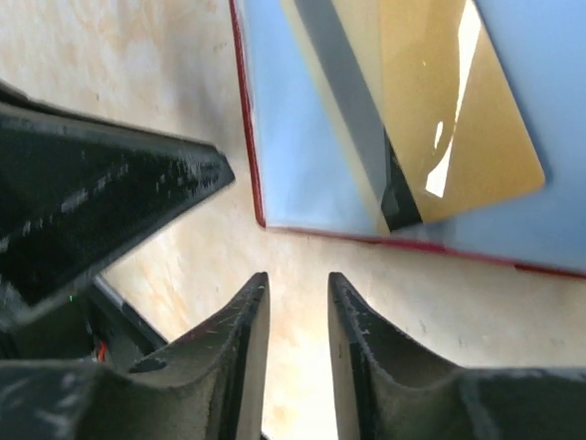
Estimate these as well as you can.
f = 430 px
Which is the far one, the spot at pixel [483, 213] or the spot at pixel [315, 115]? spot at pixel [315, 115]
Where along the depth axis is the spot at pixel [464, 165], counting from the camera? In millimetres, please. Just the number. 118
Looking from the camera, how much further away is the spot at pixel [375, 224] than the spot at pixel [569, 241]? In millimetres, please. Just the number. 39
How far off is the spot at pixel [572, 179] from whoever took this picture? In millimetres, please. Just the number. 102
